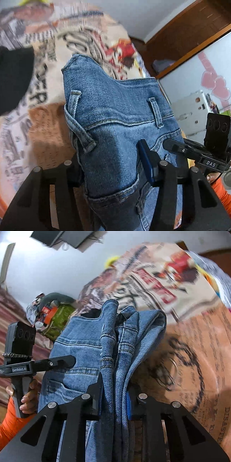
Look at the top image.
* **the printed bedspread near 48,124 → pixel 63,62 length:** 14cm
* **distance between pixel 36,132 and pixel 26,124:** 3cm
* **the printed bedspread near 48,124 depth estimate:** 17cm
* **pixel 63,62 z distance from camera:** 20cm
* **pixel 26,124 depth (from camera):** 15cm
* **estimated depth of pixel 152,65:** 165cm
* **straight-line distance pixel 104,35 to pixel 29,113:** 38cm
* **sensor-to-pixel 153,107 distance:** 16cm
